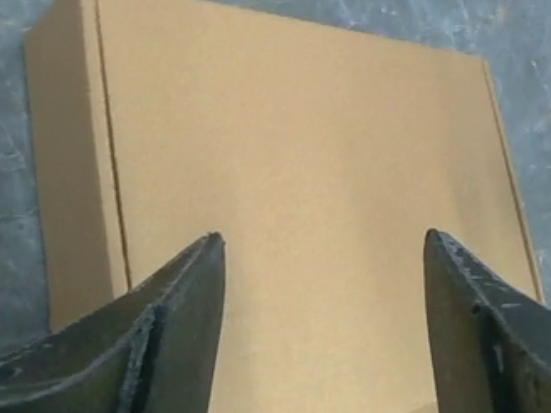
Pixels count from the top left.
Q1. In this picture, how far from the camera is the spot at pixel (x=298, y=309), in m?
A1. 0.262 m

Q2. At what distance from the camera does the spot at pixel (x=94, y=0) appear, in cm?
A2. 23.9 cm

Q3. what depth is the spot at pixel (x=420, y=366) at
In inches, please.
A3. 11.7 in

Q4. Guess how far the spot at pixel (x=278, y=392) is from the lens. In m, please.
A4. 0.249 m

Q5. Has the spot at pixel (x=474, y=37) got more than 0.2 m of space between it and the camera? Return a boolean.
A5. True

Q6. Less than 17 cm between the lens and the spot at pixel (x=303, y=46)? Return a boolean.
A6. False

